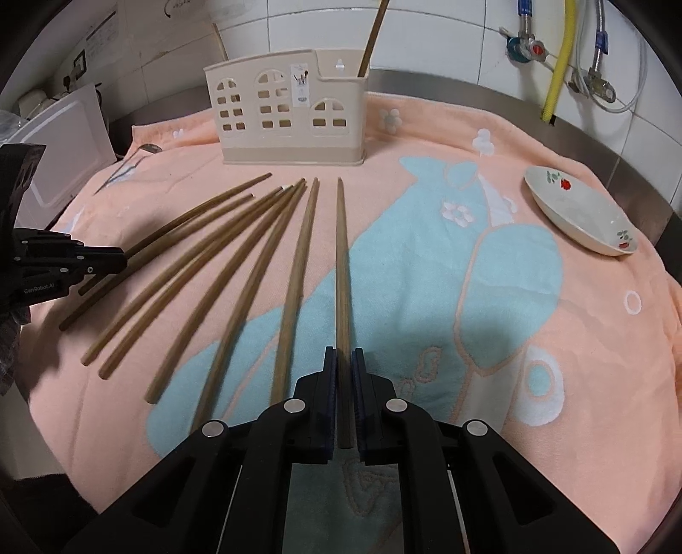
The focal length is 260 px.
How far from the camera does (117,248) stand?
172 millimetres

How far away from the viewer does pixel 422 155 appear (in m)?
0.313

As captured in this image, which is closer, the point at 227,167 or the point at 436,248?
the point at 436,248

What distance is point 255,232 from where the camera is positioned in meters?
0.197

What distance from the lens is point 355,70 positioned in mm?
229

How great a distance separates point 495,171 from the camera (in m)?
0.293

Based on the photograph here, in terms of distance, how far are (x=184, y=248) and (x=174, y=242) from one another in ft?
0.059

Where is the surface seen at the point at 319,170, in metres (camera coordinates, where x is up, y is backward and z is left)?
(0.134, -0.275, 0.024)

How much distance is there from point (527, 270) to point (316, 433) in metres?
0.202

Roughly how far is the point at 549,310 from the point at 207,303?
0.241 meters

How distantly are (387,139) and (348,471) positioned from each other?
0.397 metres

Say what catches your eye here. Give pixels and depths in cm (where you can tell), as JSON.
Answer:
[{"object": "cutlery holder", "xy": [285, 111], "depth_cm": 23.6}, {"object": "chopsticks", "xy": [298, 272], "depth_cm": 17.1}, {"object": "yellow hose", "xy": [562, 56]}, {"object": "peach-orange towel", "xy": [575, 341]}, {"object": "dish", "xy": [584, 212]}]

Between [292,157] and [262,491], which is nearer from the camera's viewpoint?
[262,491]

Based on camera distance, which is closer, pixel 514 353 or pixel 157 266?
pixel 514 353

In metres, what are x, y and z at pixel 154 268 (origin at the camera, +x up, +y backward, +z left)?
(0.018, -0.180, 0.157)

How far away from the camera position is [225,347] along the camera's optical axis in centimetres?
13.7

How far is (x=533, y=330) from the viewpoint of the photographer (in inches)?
5.50

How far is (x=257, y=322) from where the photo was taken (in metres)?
0.150
